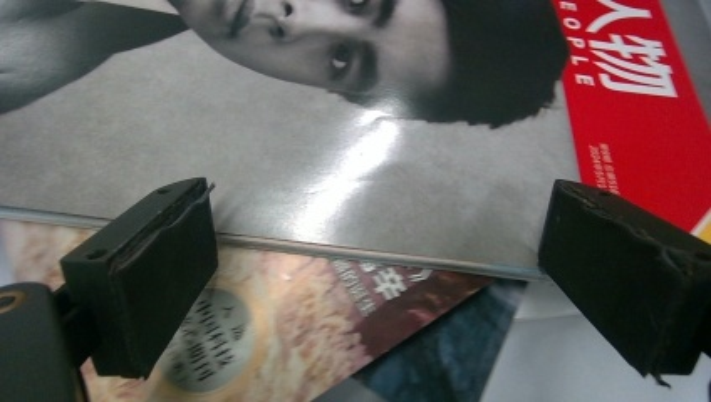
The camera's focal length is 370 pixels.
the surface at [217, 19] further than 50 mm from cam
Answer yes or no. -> yes
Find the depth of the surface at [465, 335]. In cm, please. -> 9.8 cm
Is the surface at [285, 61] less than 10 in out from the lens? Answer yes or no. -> yes
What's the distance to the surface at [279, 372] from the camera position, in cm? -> 8.8 cm
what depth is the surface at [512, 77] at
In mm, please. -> 124 mm
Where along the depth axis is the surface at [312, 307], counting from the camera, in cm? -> 9.4 cm
